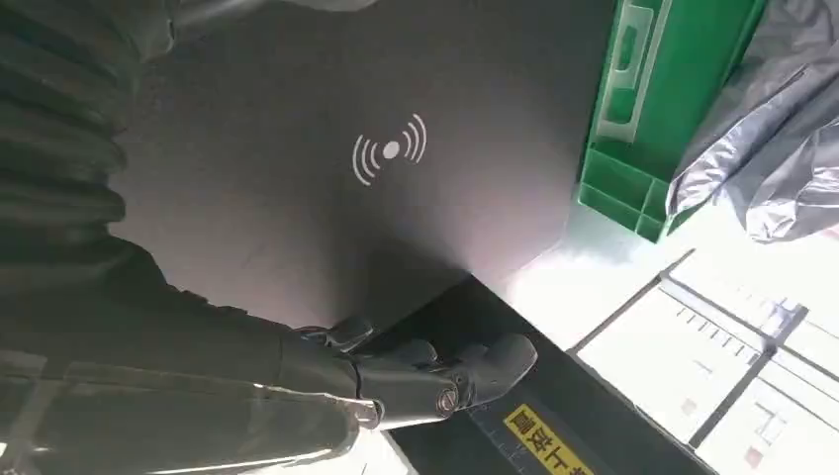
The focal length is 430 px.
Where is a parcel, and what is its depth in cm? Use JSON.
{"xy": [783, 149], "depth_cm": 26.7}
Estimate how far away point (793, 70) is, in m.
0.258
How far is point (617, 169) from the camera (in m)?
0.397
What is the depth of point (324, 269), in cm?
26.9
